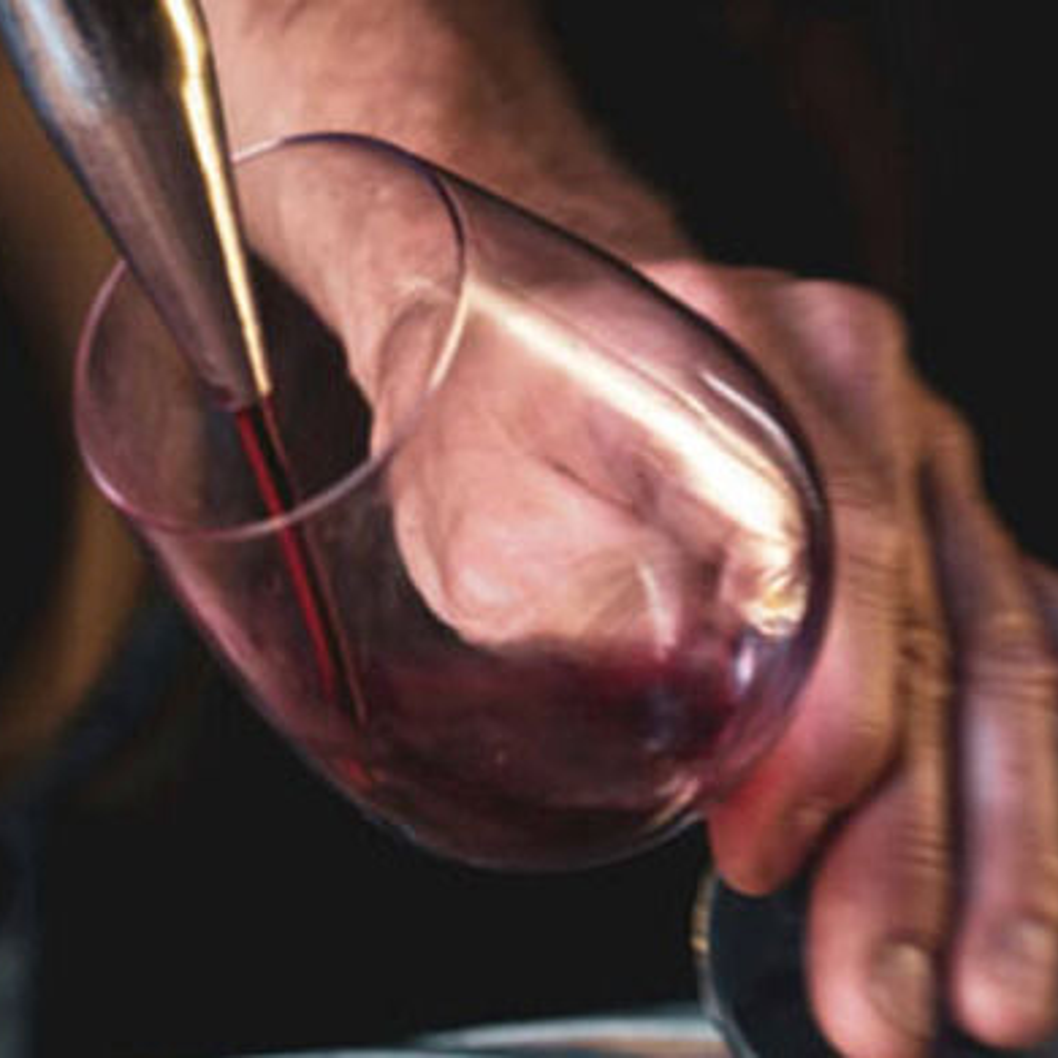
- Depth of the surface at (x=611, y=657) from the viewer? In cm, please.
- 45.6 centimetres
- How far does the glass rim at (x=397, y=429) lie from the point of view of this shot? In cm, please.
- 43.9 centimetres
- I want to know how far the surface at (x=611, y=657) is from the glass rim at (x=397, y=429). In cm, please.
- 5.0 centimetres
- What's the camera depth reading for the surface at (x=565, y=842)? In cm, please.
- 47.9 centimetres
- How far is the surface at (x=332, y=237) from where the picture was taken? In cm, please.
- 47.4 centimetres
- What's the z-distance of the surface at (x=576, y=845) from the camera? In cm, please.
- 48.1 centimetres
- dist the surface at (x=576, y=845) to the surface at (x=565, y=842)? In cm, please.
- 0.2 centimetres
